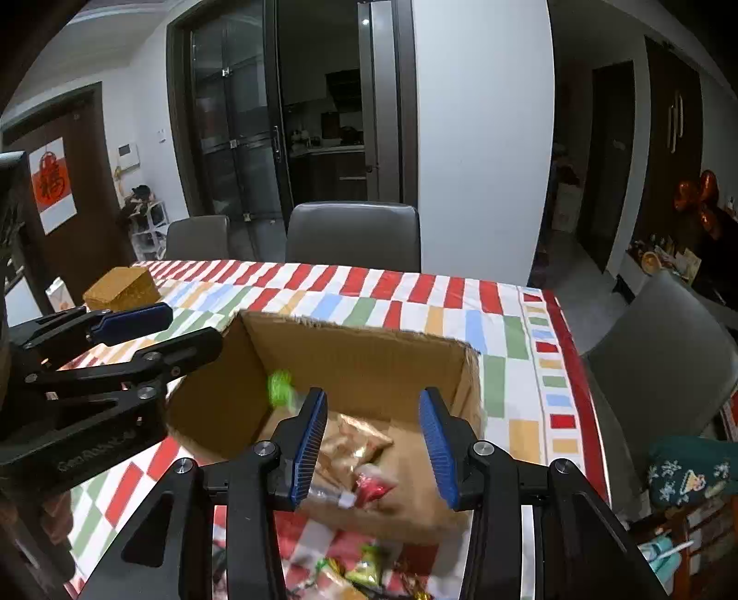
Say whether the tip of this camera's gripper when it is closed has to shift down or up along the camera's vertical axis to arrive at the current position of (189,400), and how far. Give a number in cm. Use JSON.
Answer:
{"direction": "down", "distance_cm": 3.6}

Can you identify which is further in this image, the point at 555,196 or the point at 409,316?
the point at 555,196

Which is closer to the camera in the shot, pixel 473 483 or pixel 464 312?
pixel 473 483

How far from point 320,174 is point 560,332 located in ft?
11.189

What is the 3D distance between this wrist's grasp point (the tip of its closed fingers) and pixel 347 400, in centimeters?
19.5

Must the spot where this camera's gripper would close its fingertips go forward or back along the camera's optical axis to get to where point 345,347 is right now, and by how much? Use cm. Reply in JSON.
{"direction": "forward", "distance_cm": 13.0}

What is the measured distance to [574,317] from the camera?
1.564m

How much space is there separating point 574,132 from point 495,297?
3.336 meters

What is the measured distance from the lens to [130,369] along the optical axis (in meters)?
0.079

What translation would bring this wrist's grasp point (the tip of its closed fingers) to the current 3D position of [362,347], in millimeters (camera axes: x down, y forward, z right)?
(-10, 125, -11)

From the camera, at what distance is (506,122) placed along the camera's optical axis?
34.57 inches

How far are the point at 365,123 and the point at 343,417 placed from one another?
1484 millimetres

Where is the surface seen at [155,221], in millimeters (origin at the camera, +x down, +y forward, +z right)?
(-716, 1568, -1619)

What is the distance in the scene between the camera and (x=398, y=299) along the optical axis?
1.753 feet

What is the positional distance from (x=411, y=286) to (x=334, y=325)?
0.343m

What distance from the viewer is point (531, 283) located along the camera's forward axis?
5.966 ft

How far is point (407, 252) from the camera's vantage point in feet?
2.257

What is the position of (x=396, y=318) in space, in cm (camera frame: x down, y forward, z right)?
(0.1, 49.0, 4.0)

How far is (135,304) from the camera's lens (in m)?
0.521

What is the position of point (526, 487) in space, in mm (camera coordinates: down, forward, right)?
(48, 61, 43)

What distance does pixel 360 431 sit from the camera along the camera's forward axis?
0.963 ft

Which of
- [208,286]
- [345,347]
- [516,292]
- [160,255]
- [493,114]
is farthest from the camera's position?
[160,255]

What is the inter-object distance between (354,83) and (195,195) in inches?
92.30

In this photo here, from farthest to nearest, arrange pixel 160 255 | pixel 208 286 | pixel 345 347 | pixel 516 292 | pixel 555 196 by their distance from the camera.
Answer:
1. pixel 555 196
2. pixel 160 255
3. pixel 208 286
4. pixel 516 292
5. pixel 345 347

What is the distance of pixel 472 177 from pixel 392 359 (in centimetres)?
113.2

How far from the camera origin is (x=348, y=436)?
0.945ft

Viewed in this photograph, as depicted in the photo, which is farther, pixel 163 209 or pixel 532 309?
pixel 163 209
